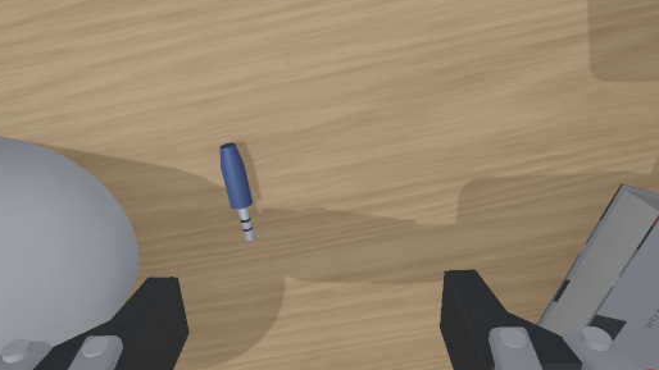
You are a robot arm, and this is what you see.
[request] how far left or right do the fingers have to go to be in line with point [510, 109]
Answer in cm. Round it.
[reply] right: 6 centimetres
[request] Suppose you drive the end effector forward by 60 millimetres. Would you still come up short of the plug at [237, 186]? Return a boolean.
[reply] false
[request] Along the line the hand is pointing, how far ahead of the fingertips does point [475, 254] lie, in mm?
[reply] 48 millimetres
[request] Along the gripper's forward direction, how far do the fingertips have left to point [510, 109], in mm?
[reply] 47 millimetres
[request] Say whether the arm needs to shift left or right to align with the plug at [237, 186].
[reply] left
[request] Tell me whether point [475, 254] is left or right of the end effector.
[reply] right
